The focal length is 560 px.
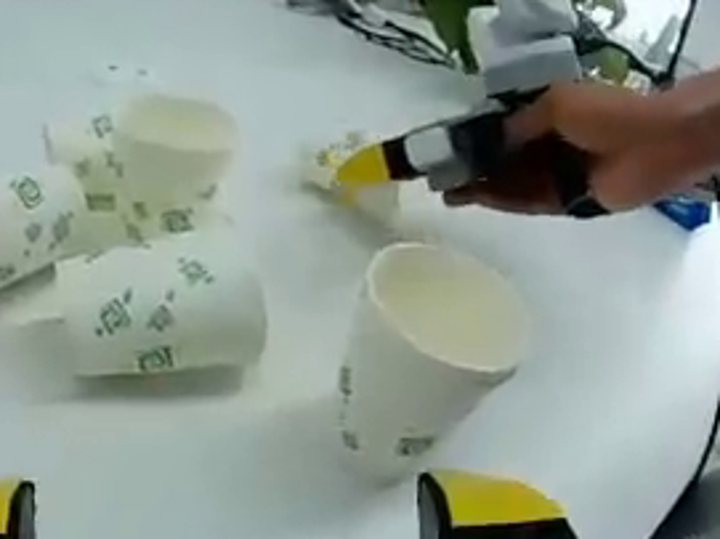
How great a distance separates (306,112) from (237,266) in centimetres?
38.6

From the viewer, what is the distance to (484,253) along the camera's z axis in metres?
0.458

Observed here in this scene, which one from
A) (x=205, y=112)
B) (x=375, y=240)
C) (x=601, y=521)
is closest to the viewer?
(x=601, y=521)

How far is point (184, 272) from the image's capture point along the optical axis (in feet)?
0.759

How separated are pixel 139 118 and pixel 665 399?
41.5cm

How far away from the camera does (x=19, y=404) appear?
208mm

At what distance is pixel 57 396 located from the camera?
22.1 centimetres

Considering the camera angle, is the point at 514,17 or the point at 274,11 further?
the point at 274,11

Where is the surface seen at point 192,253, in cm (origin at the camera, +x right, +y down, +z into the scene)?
(-7.4, -0.7, 24.1)

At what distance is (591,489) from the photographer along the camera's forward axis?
28.5cm

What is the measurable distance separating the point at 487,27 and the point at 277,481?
299 mm

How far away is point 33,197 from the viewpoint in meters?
0.231

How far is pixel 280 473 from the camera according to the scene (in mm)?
235

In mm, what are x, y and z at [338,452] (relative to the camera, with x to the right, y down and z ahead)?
(-7, 86, 256)

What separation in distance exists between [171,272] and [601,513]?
0.262 m

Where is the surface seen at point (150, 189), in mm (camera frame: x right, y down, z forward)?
(-117, -45, 299)

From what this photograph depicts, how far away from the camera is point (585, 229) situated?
58.2 cm

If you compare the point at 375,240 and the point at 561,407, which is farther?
the point at 375,240

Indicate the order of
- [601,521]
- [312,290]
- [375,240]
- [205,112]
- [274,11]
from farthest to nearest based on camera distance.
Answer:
[274,11] > [375,240] > [312,290] > [205,112] > [601,521]

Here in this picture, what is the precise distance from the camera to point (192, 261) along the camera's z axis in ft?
0.779

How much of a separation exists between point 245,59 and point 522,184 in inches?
17.91

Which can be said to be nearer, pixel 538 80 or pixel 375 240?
pixel 538 80

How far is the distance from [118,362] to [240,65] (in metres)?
0.537
